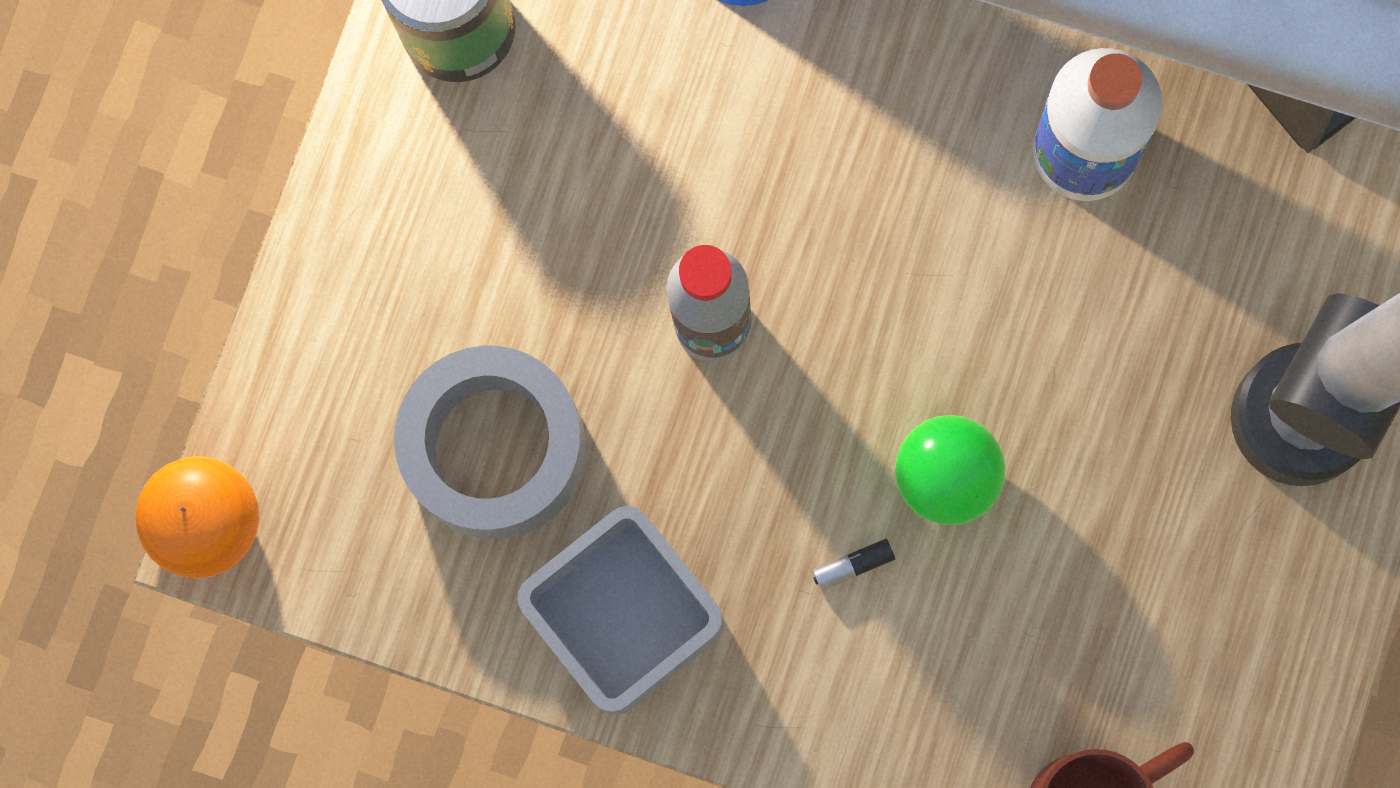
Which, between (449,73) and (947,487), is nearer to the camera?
(947,487)

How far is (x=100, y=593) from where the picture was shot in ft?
7.36

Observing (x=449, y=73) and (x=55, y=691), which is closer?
(x=449, y=73)

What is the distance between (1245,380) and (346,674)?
1000 millimetres

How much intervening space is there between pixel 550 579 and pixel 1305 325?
1.628 feet

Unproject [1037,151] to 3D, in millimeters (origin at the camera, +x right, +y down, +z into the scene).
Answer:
(211, -152, 1548)

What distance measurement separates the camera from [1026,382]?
1545 mm

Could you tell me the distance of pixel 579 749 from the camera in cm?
220.2

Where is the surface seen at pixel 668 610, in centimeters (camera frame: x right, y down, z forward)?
(-1.9, 13.4, 152.4)

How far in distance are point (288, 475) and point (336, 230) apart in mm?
160

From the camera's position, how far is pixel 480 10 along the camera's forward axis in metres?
1.49

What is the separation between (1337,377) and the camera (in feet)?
4.38

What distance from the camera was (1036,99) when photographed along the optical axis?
1.58 meters

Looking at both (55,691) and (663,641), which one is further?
(55,691)

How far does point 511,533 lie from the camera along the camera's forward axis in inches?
59.94

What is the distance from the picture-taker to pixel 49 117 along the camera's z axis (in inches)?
91.51

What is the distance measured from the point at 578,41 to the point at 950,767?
1.699 feet
